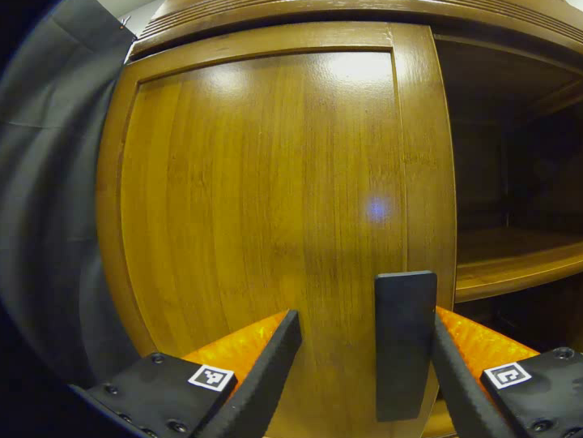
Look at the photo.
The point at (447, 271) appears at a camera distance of 13.6 cm.
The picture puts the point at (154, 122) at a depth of 17.0 cm.
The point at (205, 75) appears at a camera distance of 15.9 cm.
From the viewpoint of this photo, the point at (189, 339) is 18.3 cm away.
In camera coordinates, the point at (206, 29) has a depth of 15.4 cm.
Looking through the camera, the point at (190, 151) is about 16.5 cm away.
